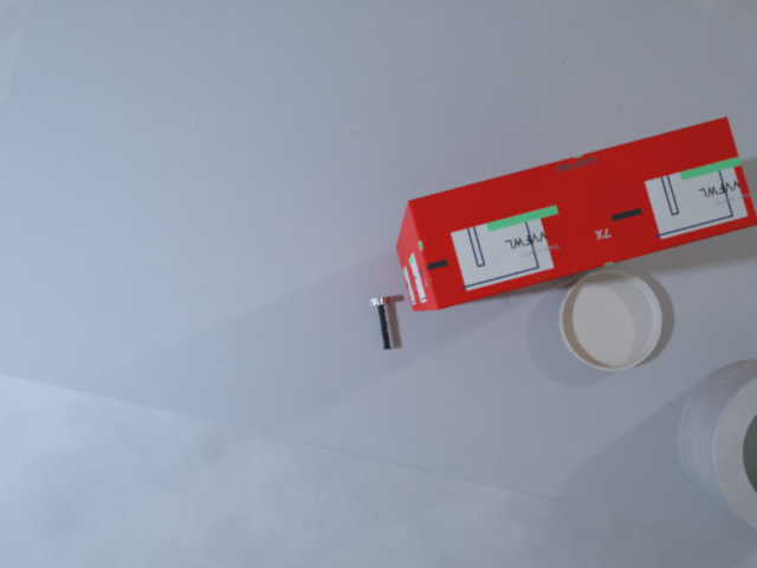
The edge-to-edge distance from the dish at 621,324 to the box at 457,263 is 0.5 centimetres.
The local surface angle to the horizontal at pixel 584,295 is 0°.
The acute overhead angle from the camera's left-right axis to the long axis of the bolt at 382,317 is 81°.
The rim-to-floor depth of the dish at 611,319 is 0.8 centimetres.
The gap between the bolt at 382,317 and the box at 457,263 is 1.3 centimetres.
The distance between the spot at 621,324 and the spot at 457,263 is 22.6 centimetres.
